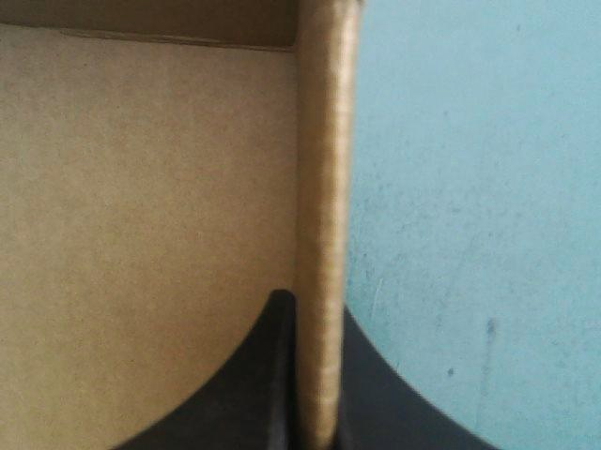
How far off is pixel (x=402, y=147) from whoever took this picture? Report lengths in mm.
318

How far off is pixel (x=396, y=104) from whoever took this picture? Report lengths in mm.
326

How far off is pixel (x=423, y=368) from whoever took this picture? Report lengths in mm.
281

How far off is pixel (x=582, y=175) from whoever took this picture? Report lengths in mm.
309

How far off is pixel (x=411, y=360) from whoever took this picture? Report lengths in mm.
283

